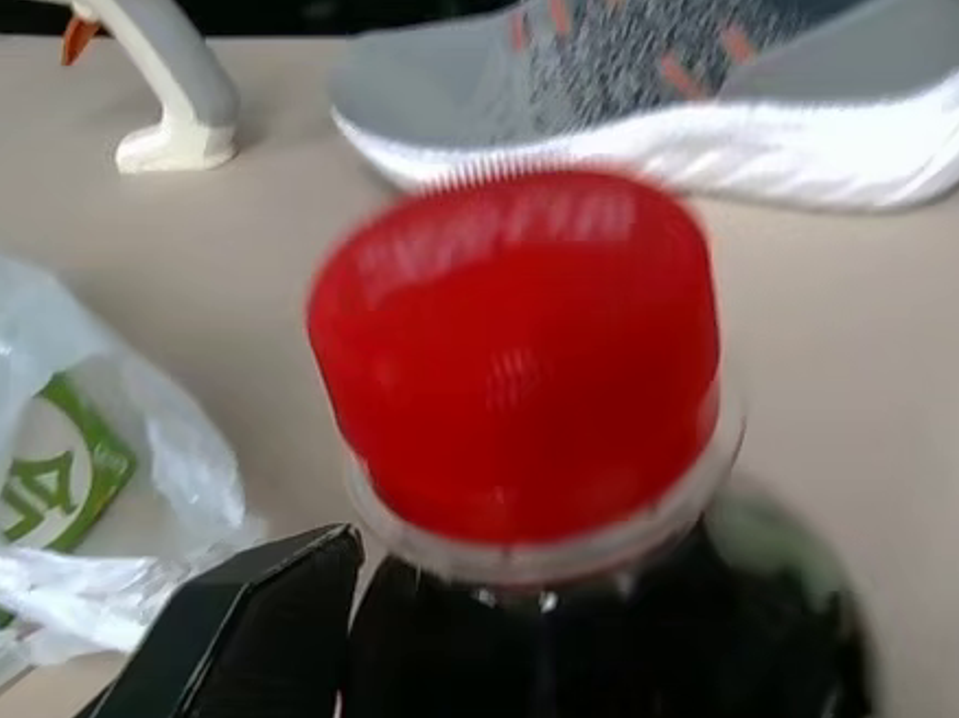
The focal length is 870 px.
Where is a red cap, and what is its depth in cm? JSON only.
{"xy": [515, 331], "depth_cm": 5.6}
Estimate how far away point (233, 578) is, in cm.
7.4
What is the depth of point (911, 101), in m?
0.28
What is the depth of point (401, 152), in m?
0.34
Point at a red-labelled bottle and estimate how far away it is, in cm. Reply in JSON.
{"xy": [607, 703], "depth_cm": 6.9}
